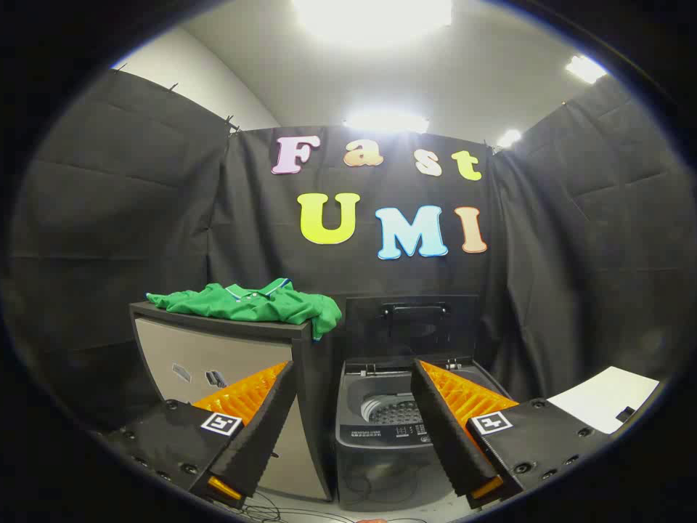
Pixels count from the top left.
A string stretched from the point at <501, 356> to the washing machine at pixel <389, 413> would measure 90cm.
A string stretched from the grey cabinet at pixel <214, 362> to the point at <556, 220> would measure 137cm.
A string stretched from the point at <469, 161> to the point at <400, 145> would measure 46cm.
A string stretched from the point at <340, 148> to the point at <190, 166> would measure 84cm.
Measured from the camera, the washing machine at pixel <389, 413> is 48cm away.
